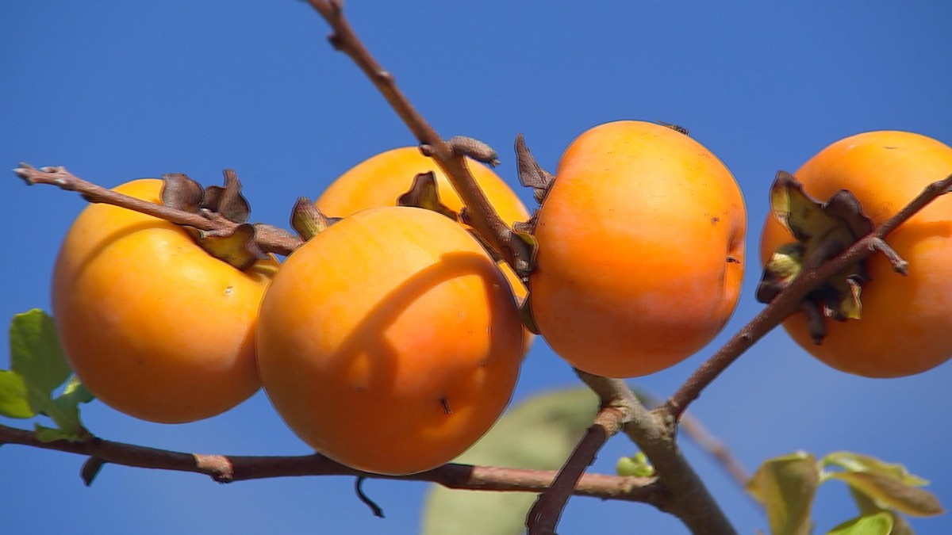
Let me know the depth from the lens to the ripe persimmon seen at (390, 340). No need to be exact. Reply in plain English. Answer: Roughly 36 cm from the viewpoint.
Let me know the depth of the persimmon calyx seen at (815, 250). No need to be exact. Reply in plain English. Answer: Roughly 42 cm from the viewpoint.
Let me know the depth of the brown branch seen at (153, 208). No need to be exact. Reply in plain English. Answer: Roughly 39 cm from the viewpoint.
